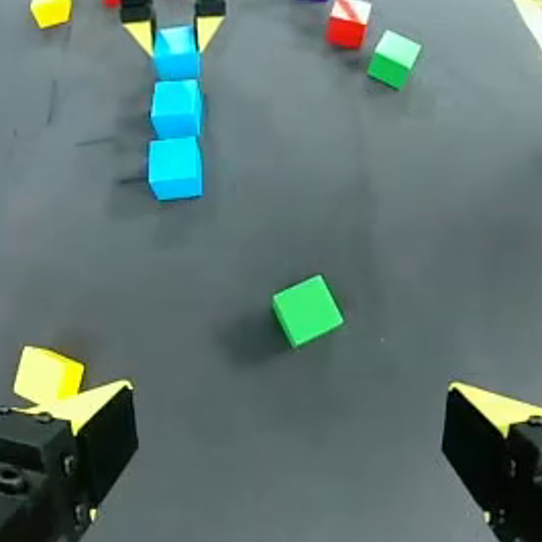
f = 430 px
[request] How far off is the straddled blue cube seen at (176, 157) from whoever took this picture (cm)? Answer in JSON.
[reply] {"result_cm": 25.9}
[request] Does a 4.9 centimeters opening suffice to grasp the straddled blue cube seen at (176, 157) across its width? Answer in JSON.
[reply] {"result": true}
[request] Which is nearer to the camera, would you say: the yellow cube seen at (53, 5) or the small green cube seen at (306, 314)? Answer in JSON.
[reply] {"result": "small green cube"}
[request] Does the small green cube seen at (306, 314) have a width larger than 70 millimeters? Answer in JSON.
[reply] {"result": false}
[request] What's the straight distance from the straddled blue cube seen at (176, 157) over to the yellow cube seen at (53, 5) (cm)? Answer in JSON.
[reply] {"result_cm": 23.1}
